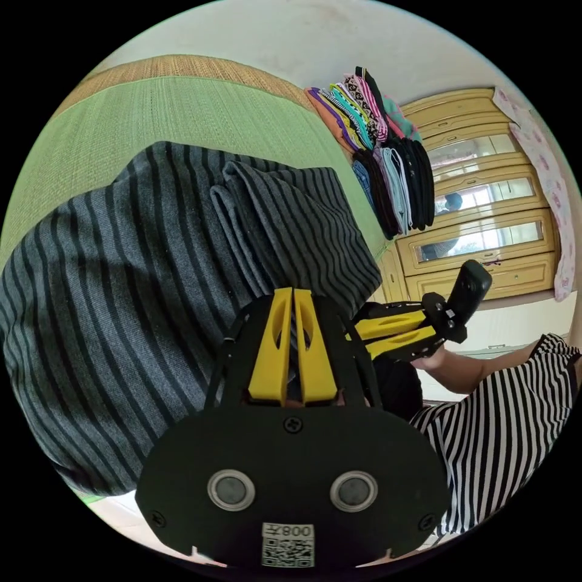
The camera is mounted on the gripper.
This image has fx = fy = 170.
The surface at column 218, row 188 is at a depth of 167 millimetres.
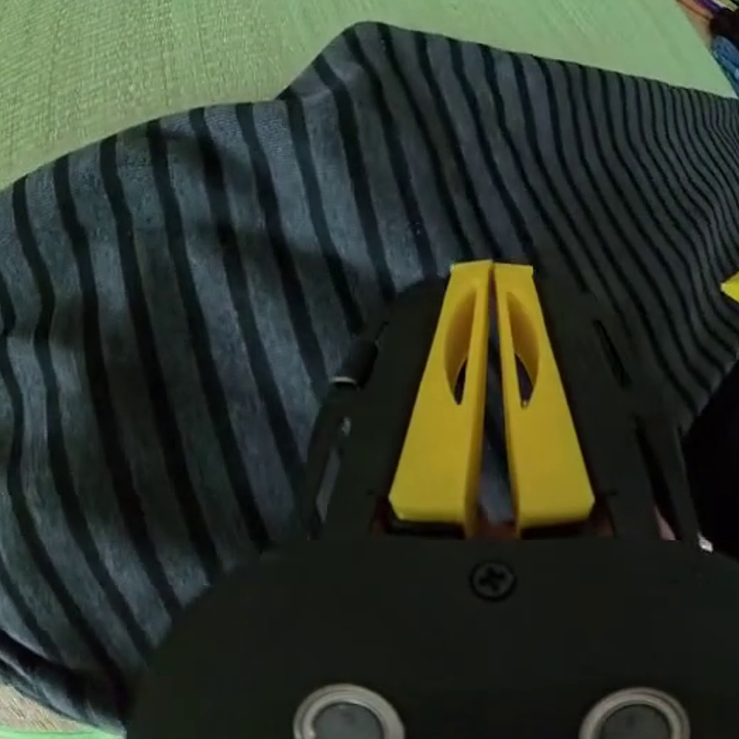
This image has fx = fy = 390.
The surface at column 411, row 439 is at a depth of 79 millimetres.
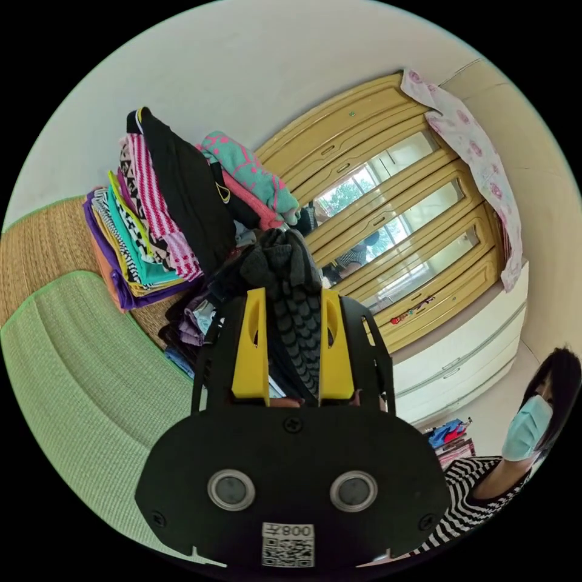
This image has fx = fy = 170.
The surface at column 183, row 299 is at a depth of 376 millimetres.
